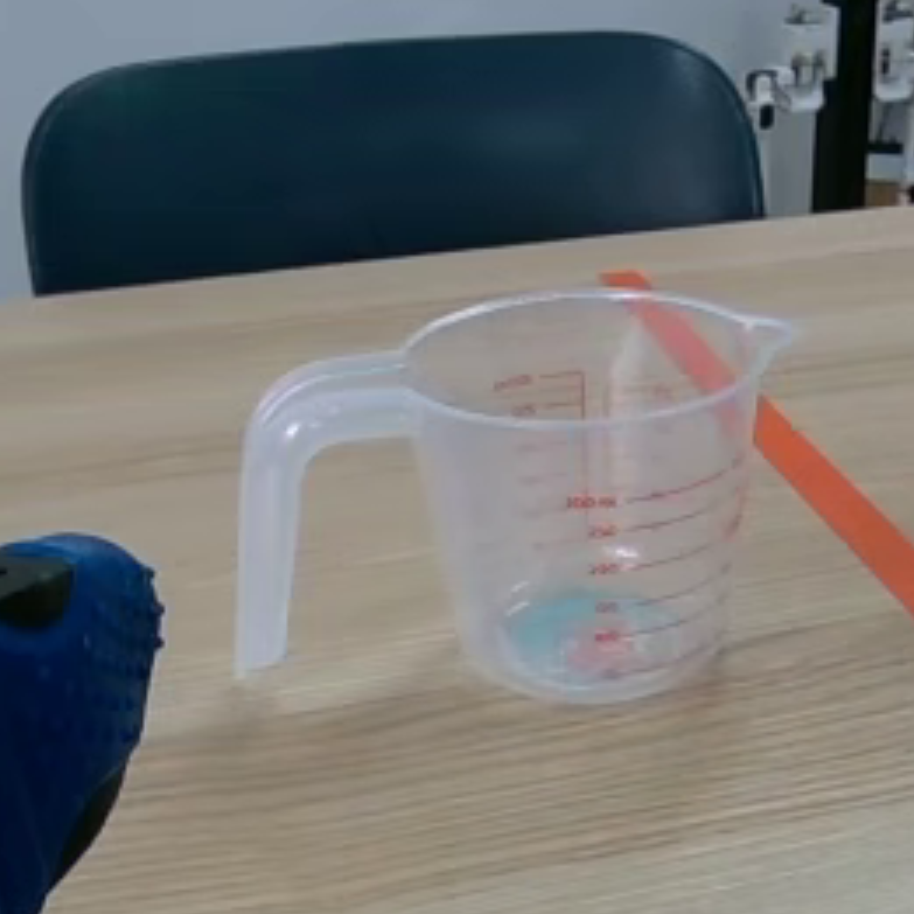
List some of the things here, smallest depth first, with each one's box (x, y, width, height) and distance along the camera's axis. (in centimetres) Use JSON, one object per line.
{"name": "clear plastic measuring cup", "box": [235, 291, 560, 413], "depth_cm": 30.4}
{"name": "dark blue chair", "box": [25, 32, 738, 262], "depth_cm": 78.8}

